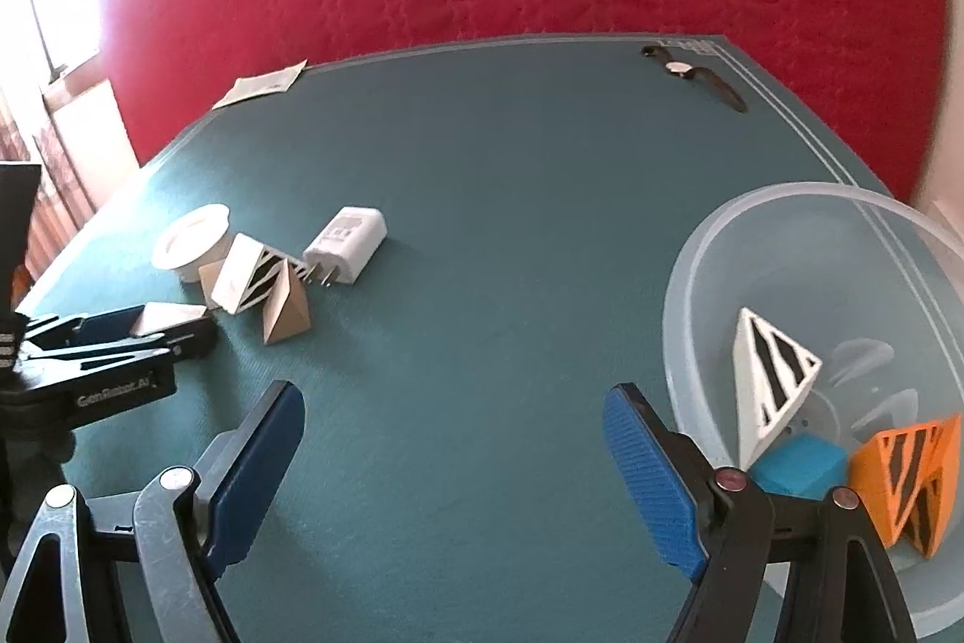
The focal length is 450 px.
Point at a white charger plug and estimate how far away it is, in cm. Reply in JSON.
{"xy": [354, 235], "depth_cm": 23.9}
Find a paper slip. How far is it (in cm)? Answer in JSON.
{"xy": [253, 87], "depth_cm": 61.4}
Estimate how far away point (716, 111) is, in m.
0.327
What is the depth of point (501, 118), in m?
0.367
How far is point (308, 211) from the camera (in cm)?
31.0
